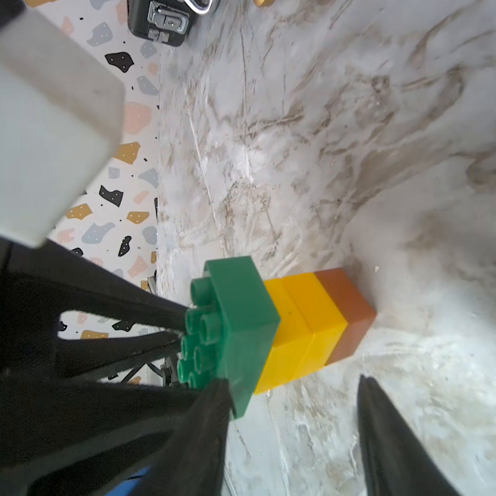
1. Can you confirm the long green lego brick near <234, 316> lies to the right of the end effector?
No.
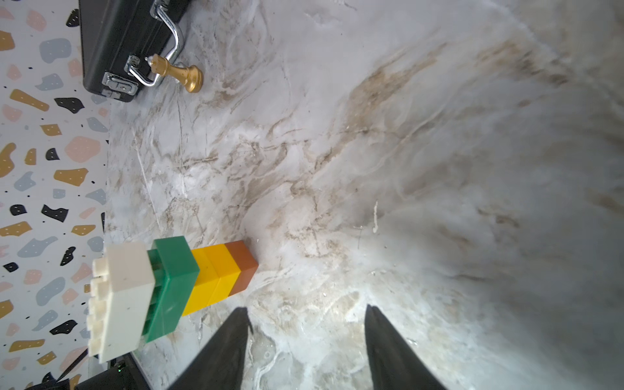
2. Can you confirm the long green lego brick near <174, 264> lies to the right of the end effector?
No.
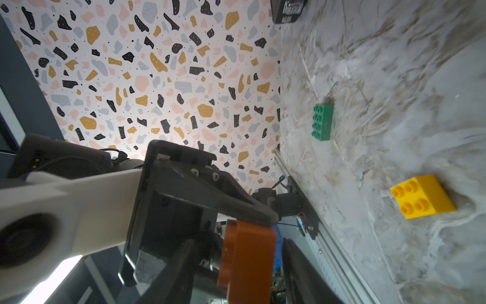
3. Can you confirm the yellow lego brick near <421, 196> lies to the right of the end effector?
Yes.
